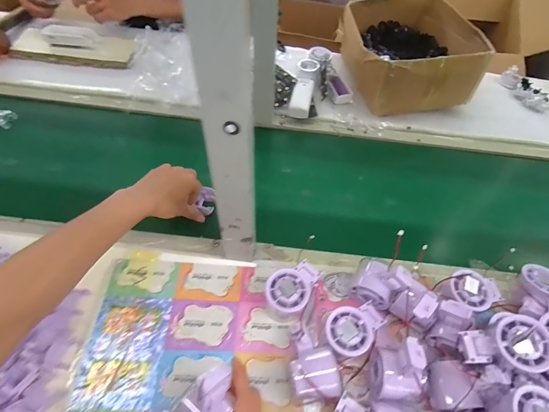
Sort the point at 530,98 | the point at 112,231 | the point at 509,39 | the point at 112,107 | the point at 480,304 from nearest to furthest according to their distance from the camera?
1. the point at 112,231
2. the point at 480,304
3. the point at 112,107
4. the point at 530,98
5. the point at 509,39

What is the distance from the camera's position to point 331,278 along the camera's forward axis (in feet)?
1.598

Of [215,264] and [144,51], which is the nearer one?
[215,264]

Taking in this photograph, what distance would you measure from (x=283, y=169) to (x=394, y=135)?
275 millimetres

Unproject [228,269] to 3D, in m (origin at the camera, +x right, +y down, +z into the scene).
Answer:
(-0.067, 0.094, 0.483)

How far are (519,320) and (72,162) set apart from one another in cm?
75.8

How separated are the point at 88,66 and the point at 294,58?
504 millimetres

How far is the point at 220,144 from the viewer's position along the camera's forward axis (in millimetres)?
303

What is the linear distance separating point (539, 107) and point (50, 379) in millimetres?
1103

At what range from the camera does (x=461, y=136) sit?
70.6cm

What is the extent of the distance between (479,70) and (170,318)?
2.519 feet

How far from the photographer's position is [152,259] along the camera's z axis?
487mm

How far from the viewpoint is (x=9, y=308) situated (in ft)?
0.933

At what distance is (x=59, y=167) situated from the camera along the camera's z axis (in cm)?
63.1

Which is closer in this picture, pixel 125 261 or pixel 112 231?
pixel 112 231

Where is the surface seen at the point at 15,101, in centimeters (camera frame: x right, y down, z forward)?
(-55.0, -22.3, 71.2)

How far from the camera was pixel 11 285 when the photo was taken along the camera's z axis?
29.3 centimetres

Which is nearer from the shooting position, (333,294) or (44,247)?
(44,247)

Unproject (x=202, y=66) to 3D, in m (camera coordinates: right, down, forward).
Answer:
(-0.054, -0.105, 0.245)

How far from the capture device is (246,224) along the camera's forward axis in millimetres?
426

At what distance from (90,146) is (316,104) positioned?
0.479 metres

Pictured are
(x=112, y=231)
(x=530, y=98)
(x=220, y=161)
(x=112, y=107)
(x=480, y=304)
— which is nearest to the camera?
(x=220, y=161)

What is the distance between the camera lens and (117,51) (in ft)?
2.813
